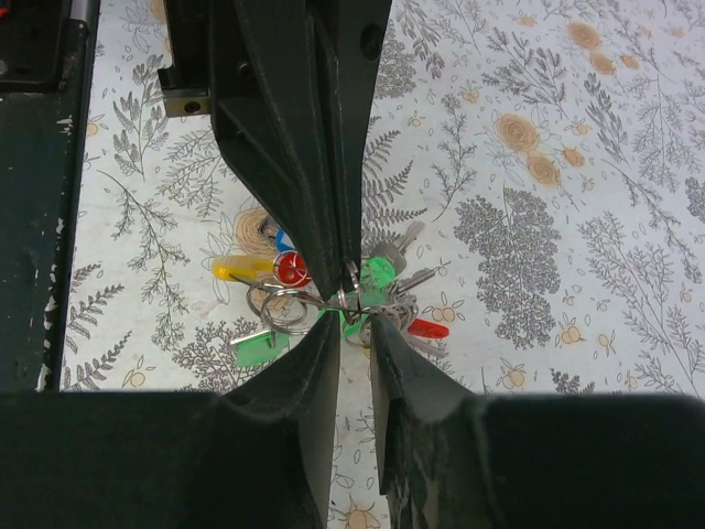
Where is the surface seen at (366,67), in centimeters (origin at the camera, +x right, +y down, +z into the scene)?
(0.3, -6.1, 13.0)

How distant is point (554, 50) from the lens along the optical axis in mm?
430

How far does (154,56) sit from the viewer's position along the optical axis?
32.2 centimetres

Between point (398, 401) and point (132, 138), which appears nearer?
point (398, 401)

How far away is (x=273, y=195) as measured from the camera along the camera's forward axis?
0.542ft

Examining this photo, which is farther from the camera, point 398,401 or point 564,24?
point 564,24

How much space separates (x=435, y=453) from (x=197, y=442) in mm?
26

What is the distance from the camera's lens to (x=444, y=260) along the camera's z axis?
30.6cm

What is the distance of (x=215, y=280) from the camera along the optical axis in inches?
10.47

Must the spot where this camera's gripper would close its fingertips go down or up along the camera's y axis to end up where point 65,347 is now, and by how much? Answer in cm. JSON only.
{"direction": "down", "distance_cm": 2.4}

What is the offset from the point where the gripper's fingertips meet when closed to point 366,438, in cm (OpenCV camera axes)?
(0.6, 7.9, 9.9)

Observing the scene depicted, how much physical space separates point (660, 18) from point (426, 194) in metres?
0.419

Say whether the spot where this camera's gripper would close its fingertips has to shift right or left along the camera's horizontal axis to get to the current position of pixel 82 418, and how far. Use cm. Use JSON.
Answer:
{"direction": "left", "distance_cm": 2.1}

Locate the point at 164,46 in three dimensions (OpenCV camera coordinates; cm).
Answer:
(-14.7, -17.1, 32.8)

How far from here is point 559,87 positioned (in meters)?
0.408

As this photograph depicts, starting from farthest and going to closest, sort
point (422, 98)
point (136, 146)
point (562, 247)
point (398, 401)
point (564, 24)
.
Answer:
point (564, 24), point (422, 98), point (562, 247), point (136, 146), point (398, 401)

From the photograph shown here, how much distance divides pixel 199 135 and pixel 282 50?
0.211 metres

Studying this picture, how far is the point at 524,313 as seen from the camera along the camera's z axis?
30.4cm

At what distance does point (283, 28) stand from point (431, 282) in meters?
0.209

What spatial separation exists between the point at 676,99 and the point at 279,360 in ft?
1.730

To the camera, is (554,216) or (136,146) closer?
(136,146)

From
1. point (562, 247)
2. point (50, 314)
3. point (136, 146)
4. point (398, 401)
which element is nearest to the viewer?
point (398, 401)

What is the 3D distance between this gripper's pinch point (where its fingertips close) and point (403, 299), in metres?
0.141

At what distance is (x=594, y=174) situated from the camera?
1.223 ft

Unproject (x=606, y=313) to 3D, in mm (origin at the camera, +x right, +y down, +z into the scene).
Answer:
(186, 33, 318)

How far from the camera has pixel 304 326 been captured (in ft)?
0.874

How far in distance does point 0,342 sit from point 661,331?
43.2 cm
